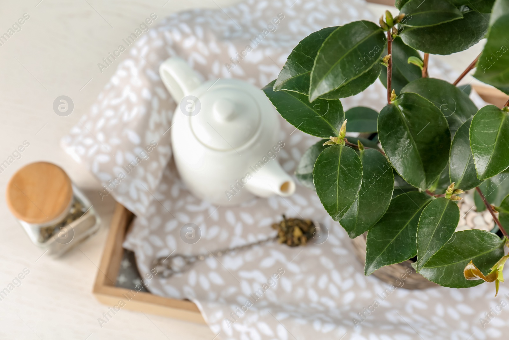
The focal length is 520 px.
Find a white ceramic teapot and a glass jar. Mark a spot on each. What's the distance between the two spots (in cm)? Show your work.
White ceramic teapot: at (224, 137), depth ≈ 47.9 cm
Glass jar: at (50, 207), depth ≈ 49.9 cm
Difference in the image plane ≈ 18.0 cm
Depth difference = 49.9 - 47.9 = 2.0 cm
Distance = sqrt(difference in the image plane^2 + depth difference^2) = sqrt(18.0^2 + 2.0^2) = 18.1 cm
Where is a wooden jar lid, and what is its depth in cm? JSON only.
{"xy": [39, 192], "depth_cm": 50.2}
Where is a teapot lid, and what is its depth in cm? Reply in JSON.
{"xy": [226, 118], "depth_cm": 47.3}
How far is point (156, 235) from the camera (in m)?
0.567
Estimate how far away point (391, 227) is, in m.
0.364
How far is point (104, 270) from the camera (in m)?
0.522
